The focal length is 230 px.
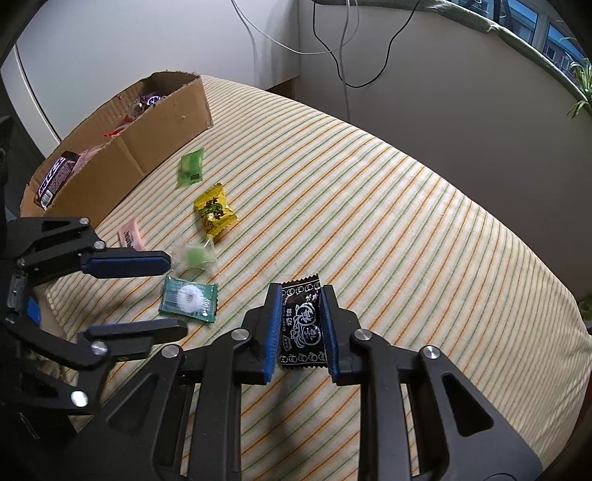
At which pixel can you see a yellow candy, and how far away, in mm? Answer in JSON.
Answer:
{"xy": [214, 212], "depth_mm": 156}

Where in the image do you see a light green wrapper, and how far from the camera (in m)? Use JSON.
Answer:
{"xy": [191, 170], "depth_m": 0.188}

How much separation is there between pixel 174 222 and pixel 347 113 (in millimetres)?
563

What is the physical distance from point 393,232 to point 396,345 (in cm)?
7.7

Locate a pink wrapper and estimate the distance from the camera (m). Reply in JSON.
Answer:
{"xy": [130, 234], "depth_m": 0.157}

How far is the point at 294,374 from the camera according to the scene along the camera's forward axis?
0.111 m

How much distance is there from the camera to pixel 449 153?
43.0cm

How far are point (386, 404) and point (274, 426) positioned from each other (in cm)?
8.7

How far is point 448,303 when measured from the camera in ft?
0.404

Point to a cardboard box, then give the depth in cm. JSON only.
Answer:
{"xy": [147, 144], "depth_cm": 17.2}

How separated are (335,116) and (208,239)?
58.9 centimetres

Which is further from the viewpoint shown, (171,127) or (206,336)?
(171,127)

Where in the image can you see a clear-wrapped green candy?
(195, 255)

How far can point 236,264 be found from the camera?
146 mm

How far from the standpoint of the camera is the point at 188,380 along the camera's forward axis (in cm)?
6.1

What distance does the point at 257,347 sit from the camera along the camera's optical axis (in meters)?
0.073

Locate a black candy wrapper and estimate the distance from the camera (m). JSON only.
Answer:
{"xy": [302, 326], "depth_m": 0.109}

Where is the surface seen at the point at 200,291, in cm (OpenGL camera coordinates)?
(-6.2, -3.6, -13.3)

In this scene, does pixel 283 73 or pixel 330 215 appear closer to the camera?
pixel 330 215

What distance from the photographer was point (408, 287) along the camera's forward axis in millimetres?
132

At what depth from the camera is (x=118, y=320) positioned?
12.2 centimetres

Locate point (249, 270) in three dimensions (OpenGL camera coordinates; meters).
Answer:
(-0.031, -0.023, -0.144)

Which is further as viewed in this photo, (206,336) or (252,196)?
(252,196)
